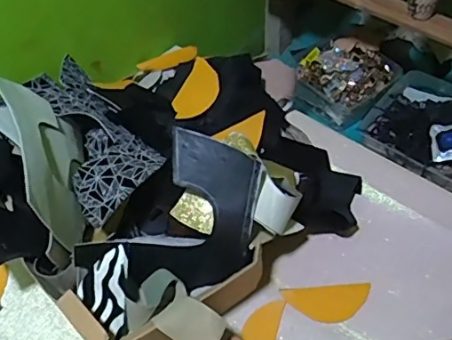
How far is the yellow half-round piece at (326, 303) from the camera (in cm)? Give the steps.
Opposite edges: (281, 294), (371, 287)
Real size ≈ 10.8 cm
Apparent size = √((371 - 281)² + (294 - 287)²) = 90 px
Focal length ≈ 520 px
Depth = focal length × real size / apparent size = 520 × 10.8 / 90 = 62.4 cm
